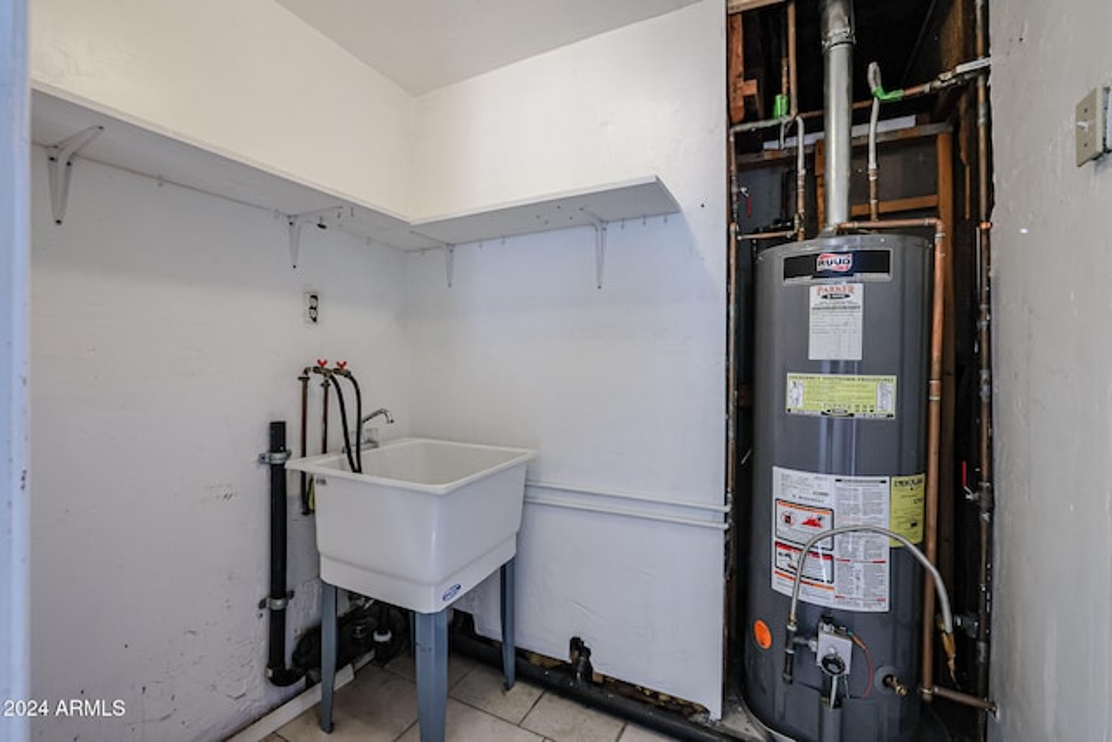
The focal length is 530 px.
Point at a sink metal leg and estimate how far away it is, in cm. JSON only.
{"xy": [327, 654], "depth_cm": 147.1}
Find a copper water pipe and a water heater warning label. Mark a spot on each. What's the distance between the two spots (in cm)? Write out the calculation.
Copper water pipe: at (928, 428), depth: about 125.2 cm
Water heater warning label: at (840, 553), depth: about 123.9 cm
Difference across the image: about 36.2 cm
Depth difference = 125.2 - 123.9 = 1.3 cm
Total distance = sqrt(difference across the image^2 + depth difference^2) = sqrt(36.2^2 + 1.3^2) = 36.2 cm
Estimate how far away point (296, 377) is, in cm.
157.6
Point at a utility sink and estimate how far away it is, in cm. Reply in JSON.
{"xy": [417, 518], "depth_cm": 128.1}
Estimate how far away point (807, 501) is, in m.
1.27
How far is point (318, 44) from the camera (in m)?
1.62
